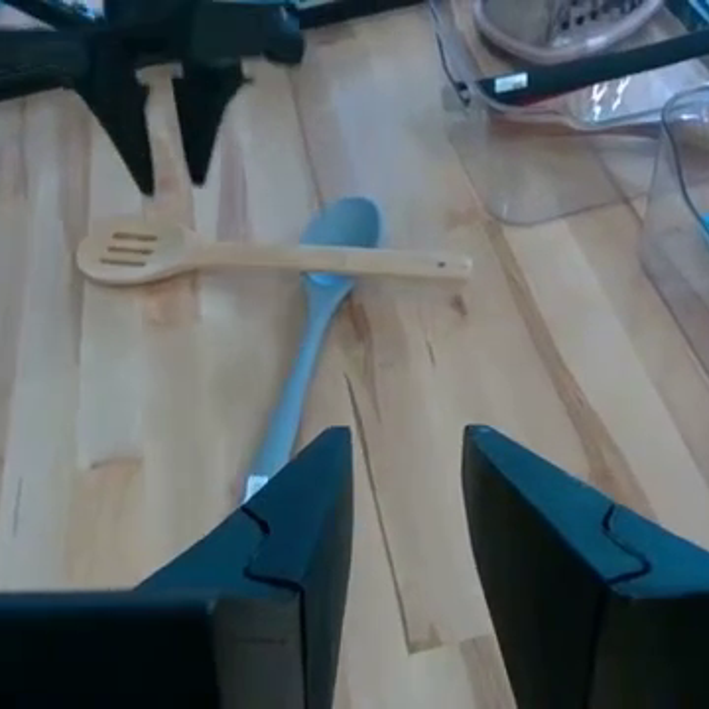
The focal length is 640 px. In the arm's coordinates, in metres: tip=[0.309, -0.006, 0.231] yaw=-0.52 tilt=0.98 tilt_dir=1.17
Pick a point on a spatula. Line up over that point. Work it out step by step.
Spatula: at (243, 257)
Going straight down, the gripper lands at: (465, 676)
Offset right in the picture ≈ -0.128 m
Offset up in the picture ≈ 0.260 m
Picture right, in the arm's axes = (cos(yaw), sin(yaw)) = (cos(-0.52), sin(-0.52)) = (0.868, -0.497)
Picture up, in the arm's axes = (-sin(yaw), cos(yaw)) = (0.497, 0.868)
Move = offset right × picture right + offset up × picture up = -0.128 × (0.868, -0.497) + 0.260 × (0.497, 0.868) = (0.018, 0.289) m
New position = tip + move = (0.309, -0.006) + (0.018, 0.289) = (0.327, 0.283) m
Distance to move = √(0.018² + 0.289²) = 0.290 m
Lined up to begin with (within 0.02 m)? 0.290 ≥ 0.02, so no
